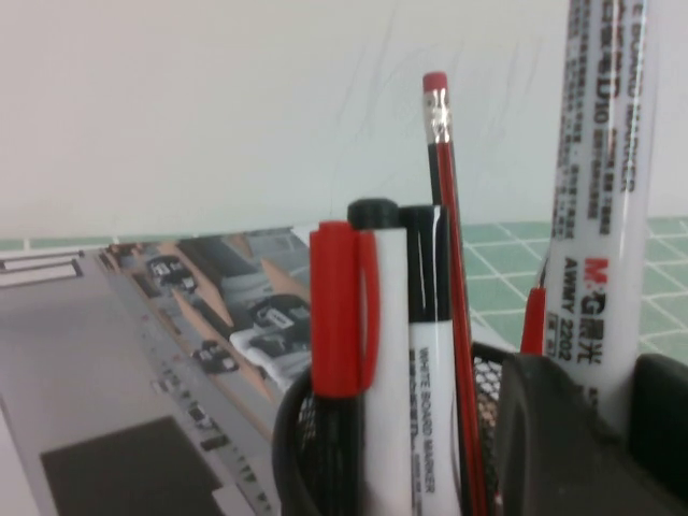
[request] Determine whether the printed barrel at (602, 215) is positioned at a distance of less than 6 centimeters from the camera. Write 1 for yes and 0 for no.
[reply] 0
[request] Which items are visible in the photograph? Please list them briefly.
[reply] Markers, a pencil, a mesh container, a printed sheet, a gridded green surface, gripper fingers
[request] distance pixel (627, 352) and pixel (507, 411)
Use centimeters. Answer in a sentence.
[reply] Pixel (627, 352) and pixel (507, 411) sit about 2.5 centimeters from each other.
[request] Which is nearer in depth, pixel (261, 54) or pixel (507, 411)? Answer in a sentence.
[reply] Of pixel (261, 54) and pixel (507, 411), the one in front from the camera's view is pixel (507, 411).
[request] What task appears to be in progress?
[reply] Placing a marker in, or removing it from, a container
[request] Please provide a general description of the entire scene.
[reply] Several markers and a red and black pencil with an eraser stand together in a dark mesh container. Dark gripper fingers at the lower right are around a white marker with printed text. Behind them are a printed sheet with pictures, a green surface with a pale grid, and a plain pale wall.
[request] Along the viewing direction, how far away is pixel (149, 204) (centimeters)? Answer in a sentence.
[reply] Pixel (149, 204) sits 39.3 centimeters from the camera.
